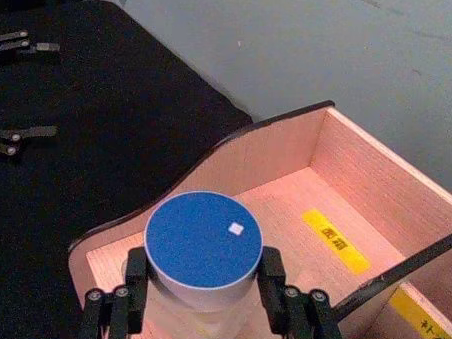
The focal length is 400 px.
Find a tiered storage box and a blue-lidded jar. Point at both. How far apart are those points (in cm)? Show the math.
Tiered storage box: pixel (226, 170), depth: about 25.0 cm
Blue-lidded jar: pixel (199, 256), depth: about 14.9 cm
Gap across the image: about 3.2 cm
Depth gap = 25.0 - 14.9 = 10.1 cm
Distance = sqrt(gap across the image^2 + depth gap^2) = sqrt(3.2^2 + 10.1^2) = 10.6 cm
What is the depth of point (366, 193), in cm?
24.9
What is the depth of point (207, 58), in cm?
53.8
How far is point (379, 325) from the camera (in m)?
0.195
